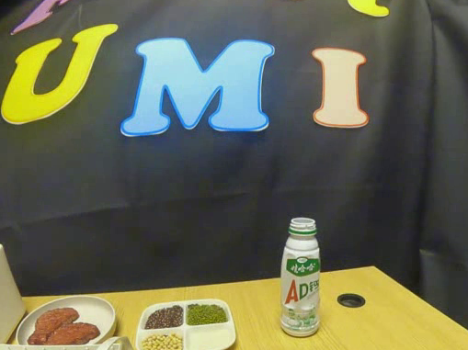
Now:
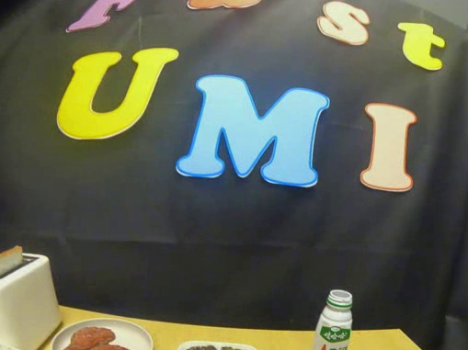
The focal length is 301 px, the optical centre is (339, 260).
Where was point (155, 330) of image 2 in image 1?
[118, 300]
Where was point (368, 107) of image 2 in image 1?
[315, 52]
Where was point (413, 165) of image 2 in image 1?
[366, 102]
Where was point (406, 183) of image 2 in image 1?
[361, 119]
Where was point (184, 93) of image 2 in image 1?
[124, 60]
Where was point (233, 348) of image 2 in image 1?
[199, 305]
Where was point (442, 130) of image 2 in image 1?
[394, 69]
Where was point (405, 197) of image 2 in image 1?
[362, 132]
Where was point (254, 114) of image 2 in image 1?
[197, 68]
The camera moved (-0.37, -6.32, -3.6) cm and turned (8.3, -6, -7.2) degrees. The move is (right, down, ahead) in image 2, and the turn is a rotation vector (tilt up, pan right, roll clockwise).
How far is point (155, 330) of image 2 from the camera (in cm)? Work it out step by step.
In image 1: (118, 300)
Lens distortion: too large to triangulate
Estimated depth ~ 56.1 cm
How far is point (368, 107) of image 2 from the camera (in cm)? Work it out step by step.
In image 1: (315, 52)
Lens distortion: too large to triangulate
Estimated depth ~ 76.3 cm
